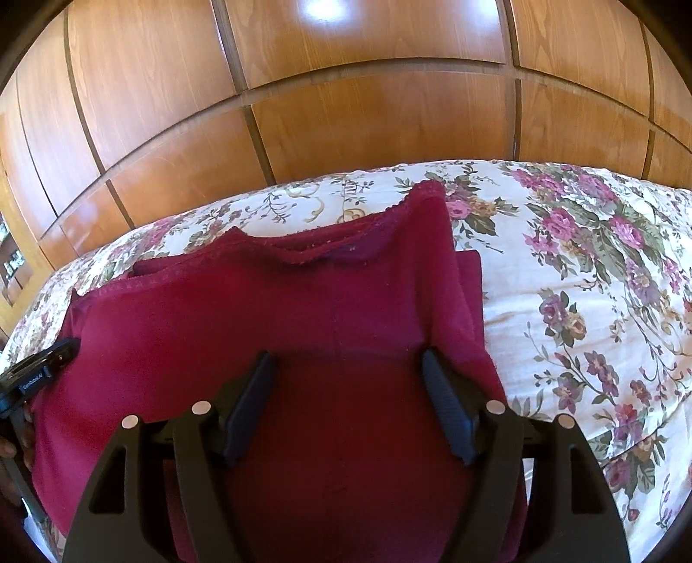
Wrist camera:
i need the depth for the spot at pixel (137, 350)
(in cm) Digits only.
12.1
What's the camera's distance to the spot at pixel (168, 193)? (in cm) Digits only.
40.4
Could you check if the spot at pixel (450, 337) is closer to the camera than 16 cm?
Yes.
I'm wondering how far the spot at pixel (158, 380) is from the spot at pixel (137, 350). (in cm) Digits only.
3.4
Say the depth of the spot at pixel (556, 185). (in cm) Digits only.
21.3
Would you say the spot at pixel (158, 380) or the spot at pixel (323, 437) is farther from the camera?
spot at pixel (158, 380)
